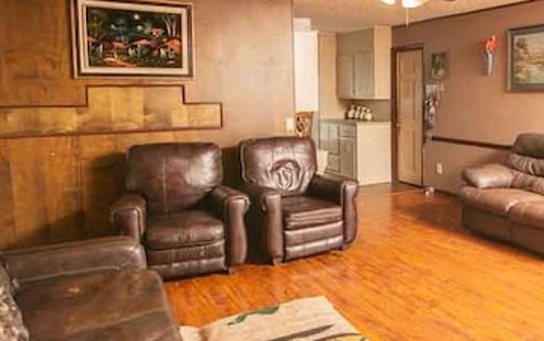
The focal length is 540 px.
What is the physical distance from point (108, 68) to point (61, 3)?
0.59m

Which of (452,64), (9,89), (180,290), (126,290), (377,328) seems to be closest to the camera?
(126,290)

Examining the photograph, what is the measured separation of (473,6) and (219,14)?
107 inches

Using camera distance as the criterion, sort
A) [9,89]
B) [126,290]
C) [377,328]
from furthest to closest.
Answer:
[9,89], [377,328], [126,290]

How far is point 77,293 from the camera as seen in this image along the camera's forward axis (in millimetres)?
2543

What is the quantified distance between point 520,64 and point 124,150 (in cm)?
400

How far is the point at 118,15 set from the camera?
4.81 m

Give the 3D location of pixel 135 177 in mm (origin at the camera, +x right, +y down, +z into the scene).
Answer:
(-1063, 59, 4522)

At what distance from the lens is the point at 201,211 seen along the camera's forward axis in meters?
4.45

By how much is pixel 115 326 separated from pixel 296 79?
4.23 m

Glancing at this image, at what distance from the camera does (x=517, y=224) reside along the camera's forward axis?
426 centimetres

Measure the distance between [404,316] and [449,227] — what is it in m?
2.24

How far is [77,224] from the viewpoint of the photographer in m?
4.89

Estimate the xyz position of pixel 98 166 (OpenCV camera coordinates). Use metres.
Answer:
(-1.45, -0.03, 4.90)

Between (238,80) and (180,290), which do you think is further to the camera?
(238,80)

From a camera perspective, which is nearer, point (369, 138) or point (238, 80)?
point (238, 80)

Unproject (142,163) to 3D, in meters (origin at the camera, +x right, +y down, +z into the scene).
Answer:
(-1.01, -0.05, 4.54)

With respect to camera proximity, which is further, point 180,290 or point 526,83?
point 526,83

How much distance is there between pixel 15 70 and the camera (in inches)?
182

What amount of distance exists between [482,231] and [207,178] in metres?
2.48

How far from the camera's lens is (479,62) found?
5.98 meters

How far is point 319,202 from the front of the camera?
15.0ft

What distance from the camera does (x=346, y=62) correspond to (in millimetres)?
8228
